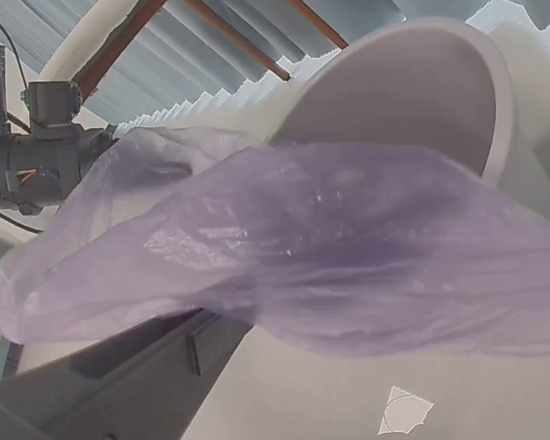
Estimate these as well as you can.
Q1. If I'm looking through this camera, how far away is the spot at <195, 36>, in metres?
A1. About 0.952 metres

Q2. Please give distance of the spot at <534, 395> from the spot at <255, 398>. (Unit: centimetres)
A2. About 40.2 centimetres

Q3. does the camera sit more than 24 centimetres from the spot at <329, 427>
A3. Yes

